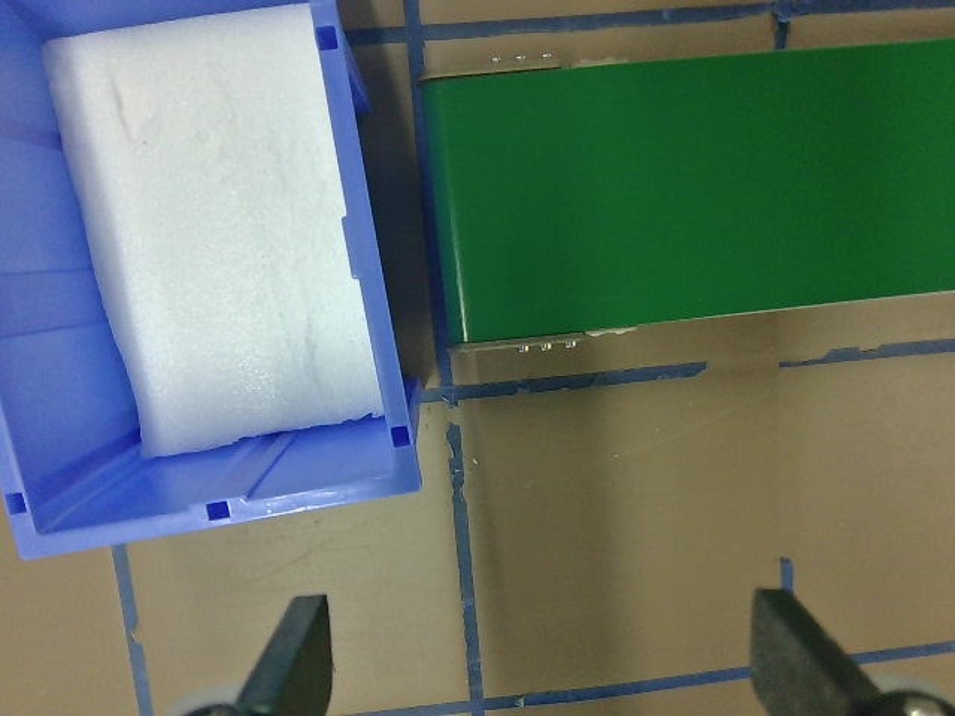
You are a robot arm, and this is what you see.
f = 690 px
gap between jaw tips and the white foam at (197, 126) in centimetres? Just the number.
37.4
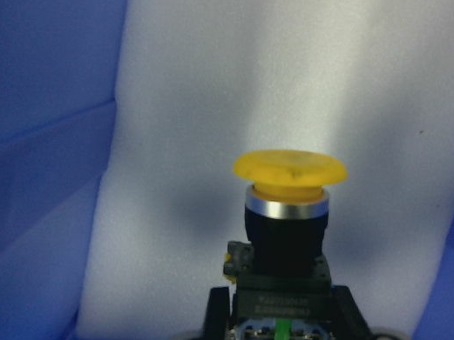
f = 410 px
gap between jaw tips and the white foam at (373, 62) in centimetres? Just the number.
11.5
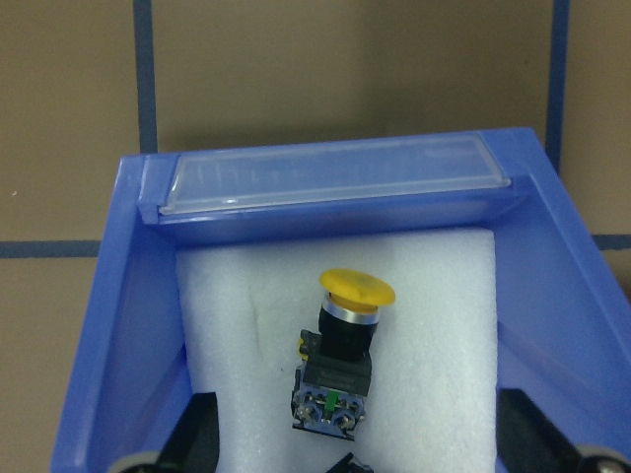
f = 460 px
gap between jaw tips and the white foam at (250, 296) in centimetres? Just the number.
10.2
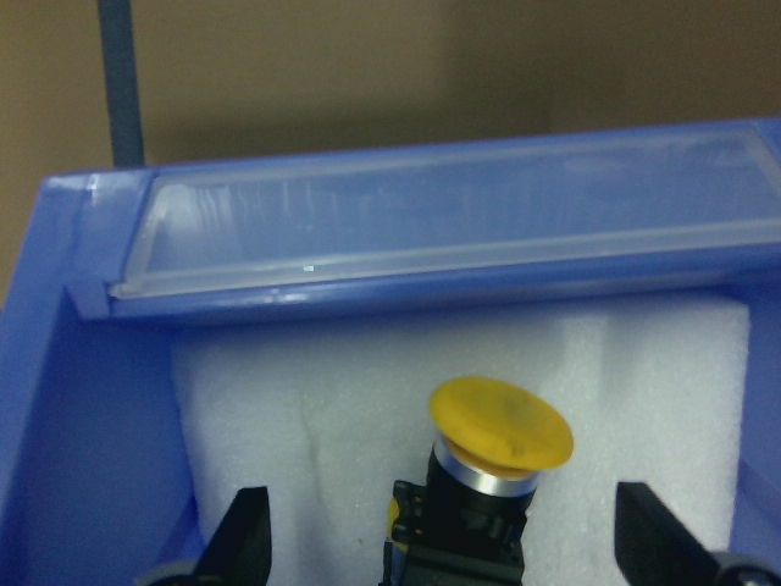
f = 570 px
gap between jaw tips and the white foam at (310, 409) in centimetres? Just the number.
4.5
